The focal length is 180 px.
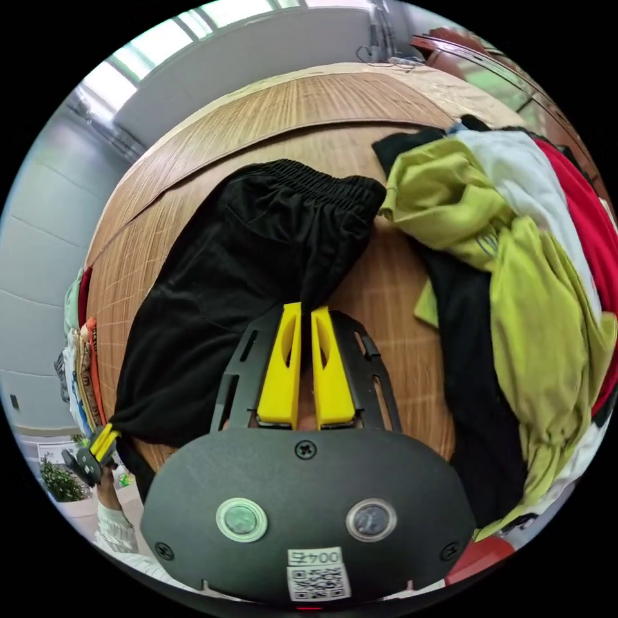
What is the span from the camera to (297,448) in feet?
0.15

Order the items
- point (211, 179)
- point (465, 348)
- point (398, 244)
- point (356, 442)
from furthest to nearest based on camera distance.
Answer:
point (211, 179), point (398, 244), point (465, 348), point (356, 442)

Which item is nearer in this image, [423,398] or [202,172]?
[423,398]

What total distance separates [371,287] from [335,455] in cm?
16.8

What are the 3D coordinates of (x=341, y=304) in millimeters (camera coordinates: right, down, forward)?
(33, -10, 188)

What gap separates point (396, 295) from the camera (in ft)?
0.58

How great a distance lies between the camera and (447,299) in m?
0.15

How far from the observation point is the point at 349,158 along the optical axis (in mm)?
212

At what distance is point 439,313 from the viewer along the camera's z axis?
15.2 centimetres

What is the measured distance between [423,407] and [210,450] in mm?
196

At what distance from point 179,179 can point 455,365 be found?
0.64 m

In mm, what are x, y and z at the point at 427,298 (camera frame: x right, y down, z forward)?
(123, -16, 165)

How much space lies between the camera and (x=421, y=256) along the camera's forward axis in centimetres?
17.0

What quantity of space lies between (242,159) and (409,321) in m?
0.41

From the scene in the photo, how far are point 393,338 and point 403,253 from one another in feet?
0.31

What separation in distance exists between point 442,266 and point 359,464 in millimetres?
186

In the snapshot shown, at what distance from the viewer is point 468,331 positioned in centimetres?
12.9

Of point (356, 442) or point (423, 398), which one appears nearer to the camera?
point (356, 442)

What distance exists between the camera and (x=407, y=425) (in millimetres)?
152

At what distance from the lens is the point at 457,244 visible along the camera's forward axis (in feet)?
0.45

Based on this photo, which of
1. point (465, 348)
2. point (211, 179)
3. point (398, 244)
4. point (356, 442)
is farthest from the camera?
point (211, 179)

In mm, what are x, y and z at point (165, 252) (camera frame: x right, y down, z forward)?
(-284, -120, 272)

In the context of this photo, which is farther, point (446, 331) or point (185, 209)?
point (185, 209)
